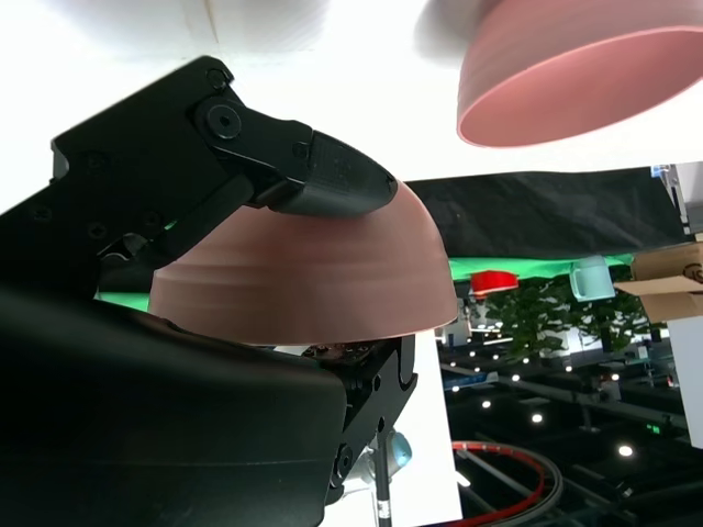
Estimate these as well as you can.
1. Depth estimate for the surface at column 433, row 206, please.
roughly 863 mm
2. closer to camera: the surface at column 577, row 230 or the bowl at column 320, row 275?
the bowl at column 320, row 275
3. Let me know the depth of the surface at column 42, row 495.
roughly 52 mm
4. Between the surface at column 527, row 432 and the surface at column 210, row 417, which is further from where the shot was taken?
the surface at column 527, row 432
